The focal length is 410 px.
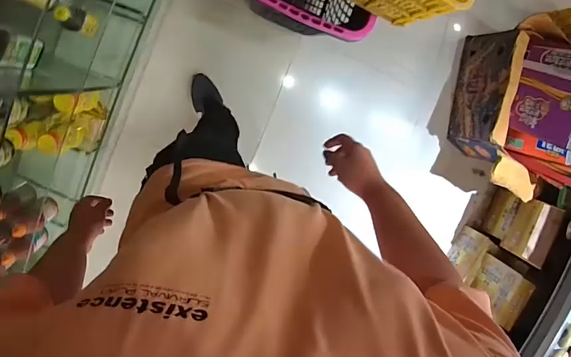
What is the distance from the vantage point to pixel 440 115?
1667mm

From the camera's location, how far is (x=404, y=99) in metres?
1.792

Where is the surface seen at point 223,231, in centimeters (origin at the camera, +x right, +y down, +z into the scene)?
(-5.8, 5.2, 39.4)

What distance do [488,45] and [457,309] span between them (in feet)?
4.604

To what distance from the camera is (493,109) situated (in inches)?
55.90

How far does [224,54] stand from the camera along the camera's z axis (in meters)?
1.449

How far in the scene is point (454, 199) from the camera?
1.801 meters

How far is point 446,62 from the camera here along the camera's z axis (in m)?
1.665

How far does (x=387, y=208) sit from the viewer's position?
2.033ft

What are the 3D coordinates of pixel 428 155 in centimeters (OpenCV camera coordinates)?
(64.0, -8.2, 173.6)

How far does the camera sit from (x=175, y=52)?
141.5cm

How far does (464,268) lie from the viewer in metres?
1.755

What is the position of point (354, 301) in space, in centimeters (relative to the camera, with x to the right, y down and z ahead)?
(5.6, 9.4, 30.3)
